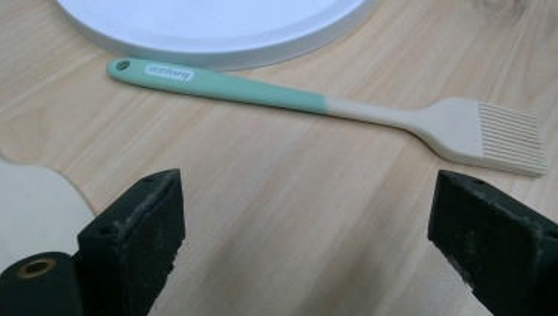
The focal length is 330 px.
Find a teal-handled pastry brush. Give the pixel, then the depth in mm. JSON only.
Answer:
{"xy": [321, 108], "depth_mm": 148}

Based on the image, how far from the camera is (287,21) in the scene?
169 mm

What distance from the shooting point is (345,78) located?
0.16m

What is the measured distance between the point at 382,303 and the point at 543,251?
6.4 centimetres

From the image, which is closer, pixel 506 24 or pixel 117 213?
pixel 117 213

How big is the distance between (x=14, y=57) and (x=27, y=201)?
8.7 centimetres

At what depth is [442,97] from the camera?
0.16 meters

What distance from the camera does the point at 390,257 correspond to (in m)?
0.12

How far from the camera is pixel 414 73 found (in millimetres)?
166

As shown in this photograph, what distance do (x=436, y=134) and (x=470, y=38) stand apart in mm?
79

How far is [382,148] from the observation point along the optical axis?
14.4 cm

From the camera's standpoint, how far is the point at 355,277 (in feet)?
0.39

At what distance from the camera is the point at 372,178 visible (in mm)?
137

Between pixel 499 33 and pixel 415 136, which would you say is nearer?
pixel 415 136

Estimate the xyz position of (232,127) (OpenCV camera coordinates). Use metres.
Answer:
(-0.021, -0.014, 0.149)

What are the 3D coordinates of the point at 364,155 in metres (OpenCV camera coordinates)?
(0.038, -0.001, 0.143)

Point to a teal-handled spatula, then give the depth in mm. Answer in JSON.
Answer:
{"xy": [15, 204], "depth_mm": 130}

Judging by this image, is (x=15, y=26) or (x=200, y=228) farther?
(x=15, y=26)

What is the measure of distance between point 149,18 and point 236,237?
124mm
